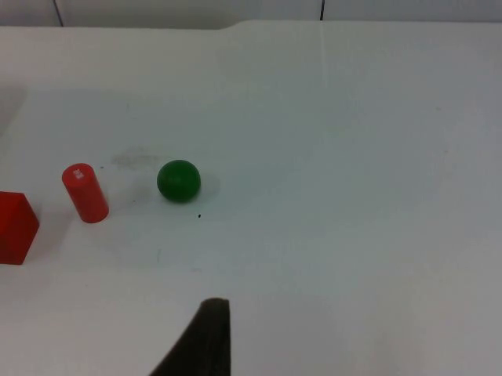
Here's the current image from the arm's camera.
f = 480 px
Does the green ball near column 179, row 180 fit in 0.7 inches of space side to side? no
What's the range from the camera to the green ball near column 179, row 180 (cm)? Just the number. 47.4
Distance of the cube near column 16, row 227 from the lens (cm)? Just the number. 43.2
